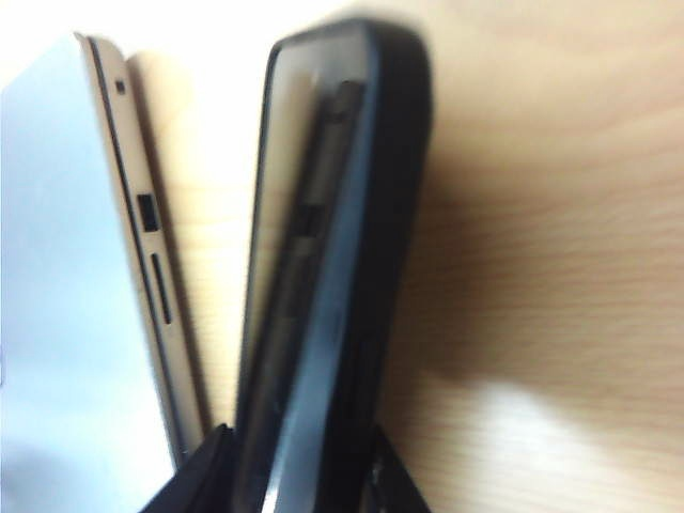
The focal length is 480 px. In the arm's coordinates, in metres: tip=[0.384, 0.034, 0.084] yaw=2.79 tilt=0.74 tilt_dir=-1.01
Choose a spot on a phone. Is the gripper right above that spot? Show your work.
Phone: at (345, 117)
Where the gripper would land: (302, 444)
Error right in the image ≈ 0.014 m
Error up in the image ≈ 0.061 m
Image right, in the arm's axes = (cos(yaw), sin(yaw)) = (cos(2.79), sin(2.79)) = (-0.939, 0.344)
Image up, in the arm's axes = (-sin(yaw), cos(yaw)) = (-0.344, -0.939)
Move = error right * image right + error up * image up = 0.014 * (-0.939, 0.344) + 0.061 * (-0.344, -0.939) = (-0.034, -0.052) m
Goal = tip + move = (0.384, 0.034) + (-0.034, -0.052) = (0.350, -0.018) m
Distance to move = sqrt((-0.034)^2 + (-0.052)^2) = 0.062 m
Lined up (within 0.02 m)? 0.062 >= 0.02, so no
